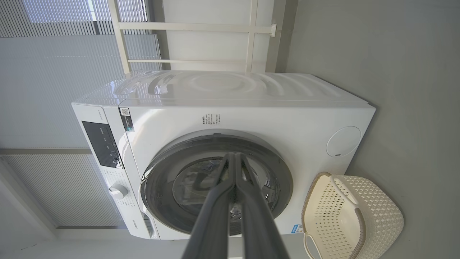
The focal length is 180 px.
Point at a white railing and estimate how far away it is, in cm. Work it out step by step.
Location: (251, 29)
Edges: (115, 36), (254, 36)
Apparent span = 254 - 115 = 139 px
Actual span ≈ 82.8 cm
Distance = focal length × actual span / apparent span = 180 × 82.8 / 139 = 107.2 cm
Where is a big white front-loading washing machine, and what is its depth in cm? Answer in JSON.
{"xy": [165, 119], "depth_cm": 44.2}
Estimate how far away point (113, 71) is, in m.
1.23
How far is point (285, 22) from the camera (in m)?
1.01
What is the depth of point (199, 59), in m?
1.23
